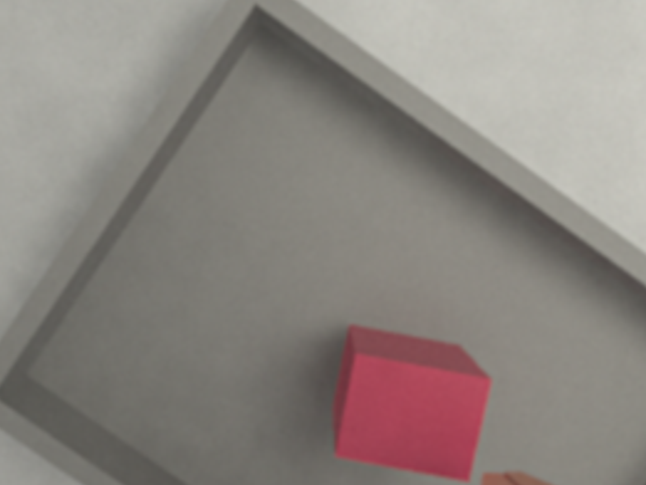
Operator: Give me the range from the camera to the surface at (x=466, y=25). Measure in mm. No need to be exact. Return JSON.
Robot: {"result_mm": 197}
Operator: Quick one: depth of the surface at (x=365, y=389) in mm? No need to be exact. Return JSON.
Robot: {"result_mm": 163}
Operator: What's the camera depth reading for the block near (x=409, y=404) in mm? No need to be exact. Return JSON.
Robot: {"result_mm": 163}
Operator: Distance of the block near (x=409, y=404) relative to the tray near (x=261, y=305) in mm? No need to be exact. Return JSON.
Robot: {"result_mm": 57}
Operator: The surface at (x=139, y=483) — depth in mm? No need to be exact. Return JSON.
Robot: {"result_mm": 186}
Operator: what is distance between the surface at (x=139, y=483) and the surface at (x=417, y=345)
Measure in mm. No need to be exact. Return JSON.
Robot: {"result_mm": 86}
